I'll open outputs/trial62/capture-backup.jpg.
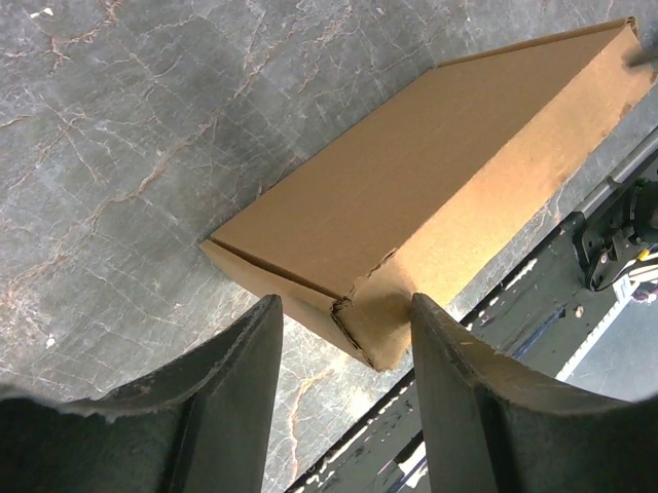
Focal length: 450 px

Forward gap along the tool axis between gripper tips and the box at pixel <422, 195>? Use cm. 4.0 centimeters
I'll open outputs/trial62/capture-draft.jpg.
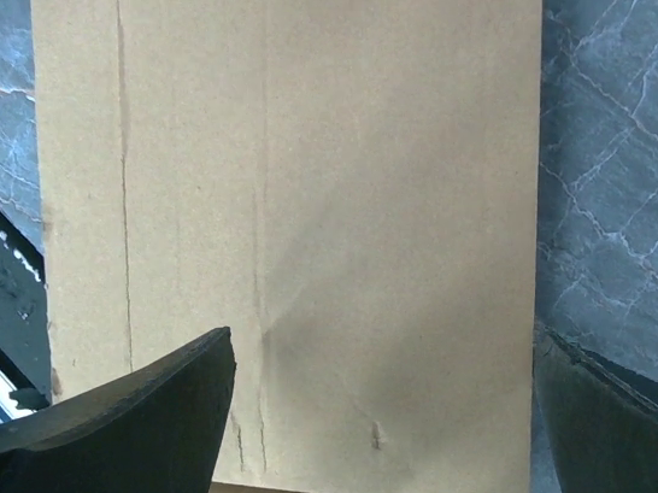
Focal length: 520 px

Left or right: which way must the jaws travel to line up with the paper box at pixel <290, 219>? Left
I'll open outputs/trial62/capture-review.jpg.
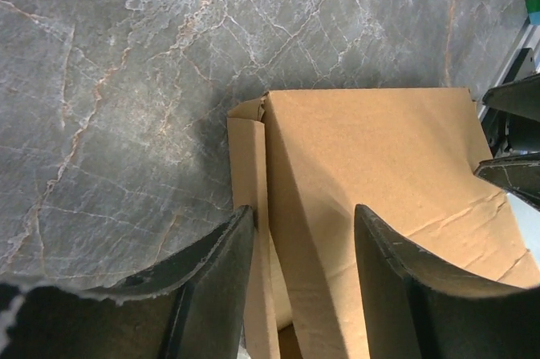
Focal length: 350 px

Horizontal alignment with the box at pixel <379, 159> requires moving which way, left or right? Right
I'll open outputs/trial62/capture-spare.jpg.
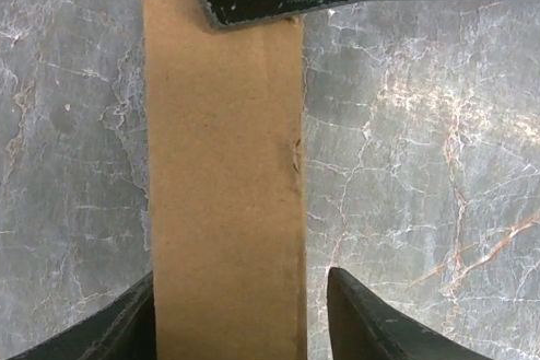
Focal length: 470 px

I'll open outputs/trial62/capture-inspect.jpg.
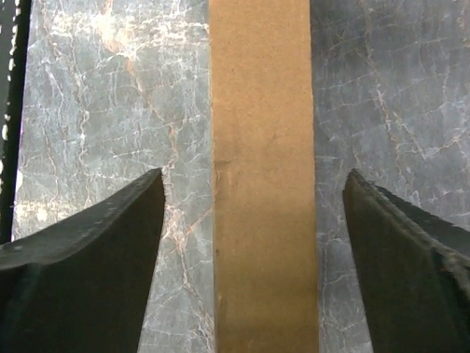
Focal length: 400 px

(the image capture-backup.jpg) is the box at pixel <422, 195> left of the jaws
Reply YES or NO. NO
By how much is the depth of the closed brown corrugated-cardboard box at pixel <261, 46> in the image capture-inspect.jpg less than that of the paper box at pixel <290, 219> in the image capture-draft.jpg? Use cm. 4.4 centimeters
